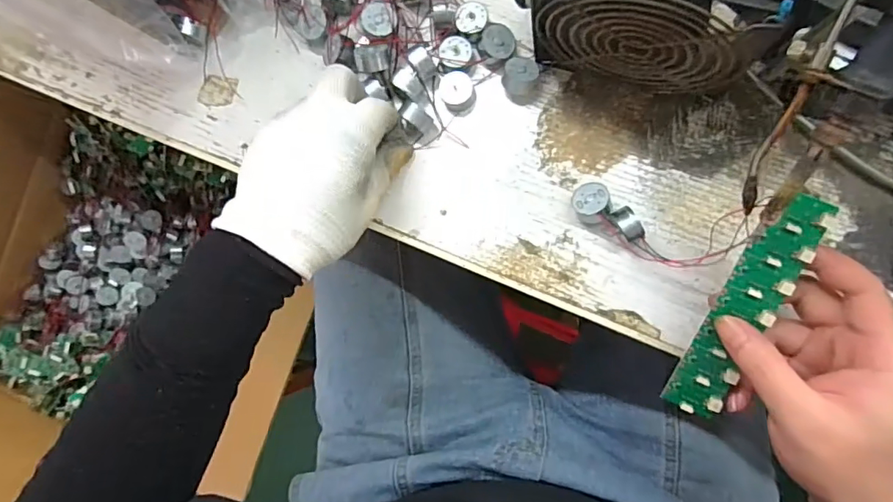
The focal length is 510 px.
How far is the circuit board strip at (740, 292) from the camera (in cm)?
28.0
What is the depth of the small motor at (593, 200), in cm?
33.3
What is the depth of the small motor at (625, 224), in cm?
32.6
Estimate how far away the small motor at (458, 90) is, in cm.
35.3
